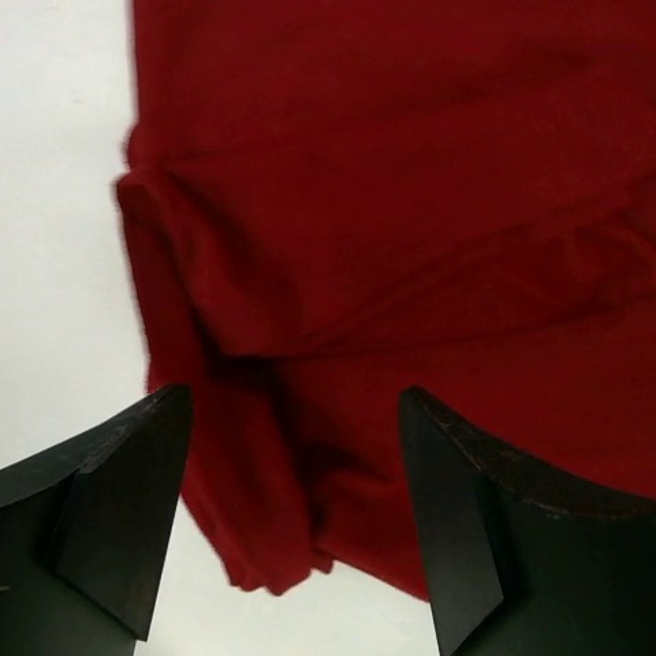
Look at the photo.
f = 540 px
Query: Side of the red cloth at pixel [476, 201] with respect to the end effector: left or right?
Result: The side of the gripper that the red cloth is on is the right.
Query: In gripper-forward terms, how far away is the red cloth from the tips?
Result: The forward offset of the red cloth from the gripper's fingertips along the gripper's axis is 5.2cm.
